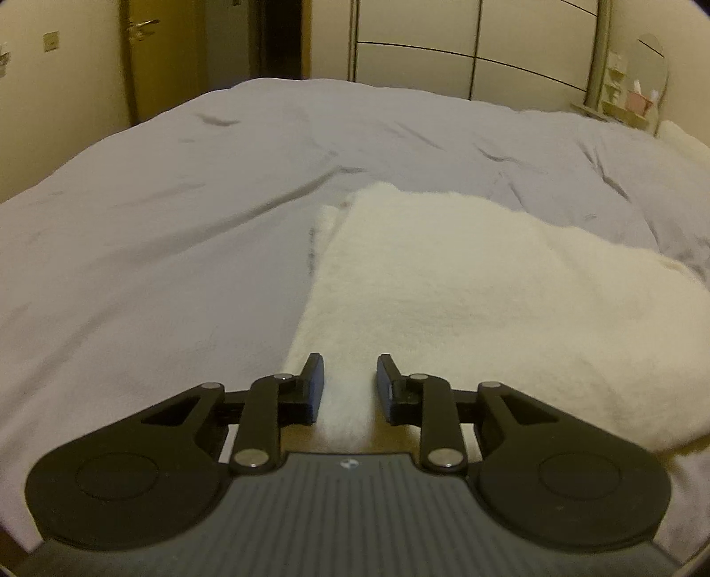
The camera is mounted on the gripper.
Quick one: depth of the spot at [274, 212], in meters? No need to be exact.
It's roughly 0.33 m from the lens.

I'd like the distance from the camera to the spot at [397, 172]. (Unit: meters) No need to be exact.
I'd estimate 0.46 m.

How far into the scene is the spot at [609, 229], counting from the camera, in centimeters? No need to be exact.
About 42 cm from the camera.

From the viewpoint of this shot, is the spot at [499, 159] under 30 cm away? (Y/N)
N

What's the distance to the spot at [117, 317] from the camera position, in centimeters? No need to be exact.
It's 20 cm away.

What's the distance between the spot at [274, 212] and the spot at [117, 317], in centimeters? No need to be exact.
It's about 19 cm.

